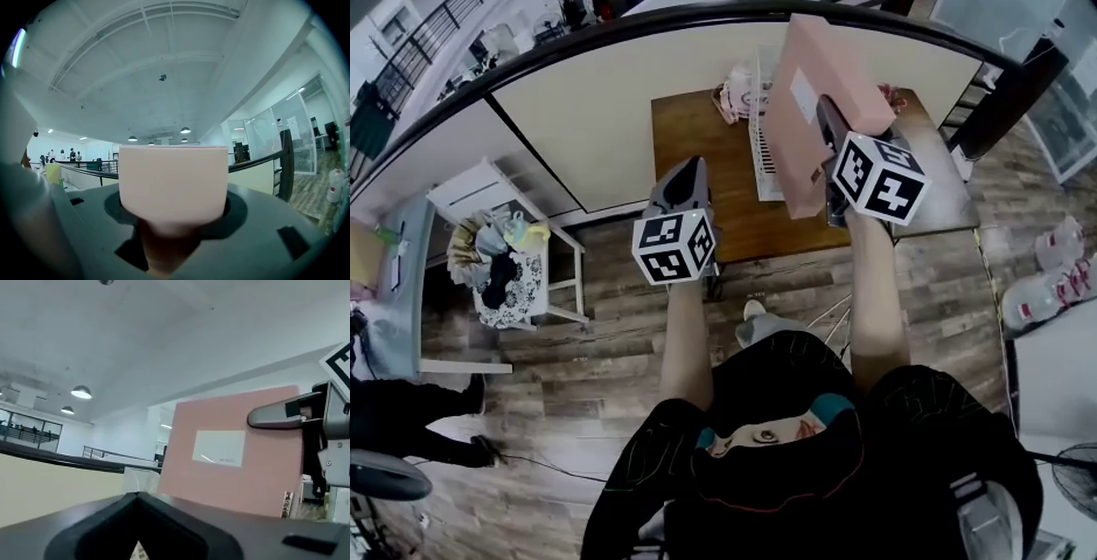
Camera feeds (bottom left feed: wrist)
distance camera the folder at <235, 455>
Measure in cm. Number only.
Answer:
25.8
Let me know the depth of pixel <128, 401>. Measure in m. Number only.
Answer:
4.064
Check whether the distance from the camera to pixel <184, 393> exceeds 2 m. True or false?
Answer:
true
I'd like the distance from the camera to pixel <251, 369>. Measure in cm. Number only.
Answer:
192.2
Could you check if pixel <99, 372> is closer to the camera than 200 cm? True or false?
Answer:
false
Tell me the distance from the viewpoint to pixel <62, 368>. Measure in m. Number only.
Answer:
4.382
